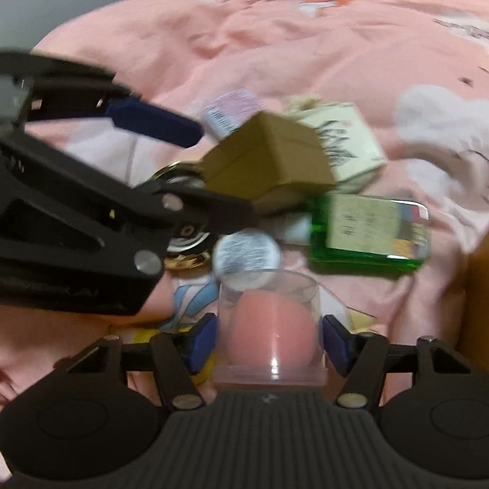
**How wide is the pink sponge from the gripper's point of view? Measure in inches. Return JSON.**
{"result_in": 1.5}

